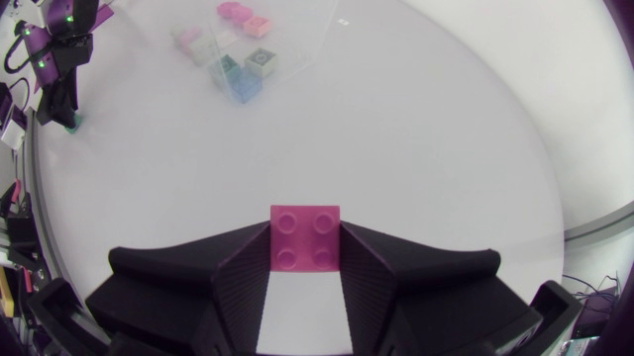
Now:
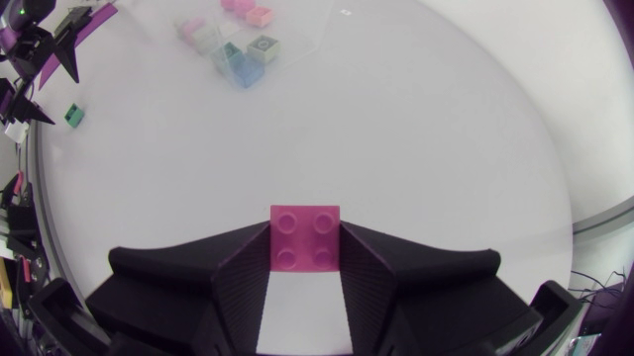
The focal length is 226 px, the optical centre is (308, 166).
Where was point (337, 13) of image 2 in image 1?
[335, 23]
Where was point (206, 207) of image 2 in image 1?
[205, 223]
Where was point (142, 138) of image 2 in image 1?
[140, 151]
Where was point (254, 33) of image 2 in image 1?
[251, 44]
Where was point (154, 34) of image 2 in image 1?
[150, 40]
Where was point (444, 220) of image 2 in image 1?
[436, 234]
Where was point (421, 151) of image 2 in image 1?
[415, 167]
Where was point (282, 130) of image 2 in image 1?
[280, 146]
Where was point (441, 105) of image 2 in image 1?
[436, 119]
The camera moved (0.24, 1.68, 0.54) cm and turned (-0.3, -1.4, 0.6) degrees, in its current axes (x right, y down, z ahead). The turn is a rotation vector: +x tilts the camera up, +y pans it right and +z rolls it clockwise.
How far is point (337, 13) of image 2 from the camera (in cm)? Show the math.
In image 1: (335, 23)
Lens distortion: too large to triangulate
Estimated depth: about 33.8 cm
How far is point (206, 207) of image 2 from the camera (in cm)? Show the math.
In image 1: (205, 223)
Lens distortion: too large to triangulate
Estimated depth: about 20.0 cm
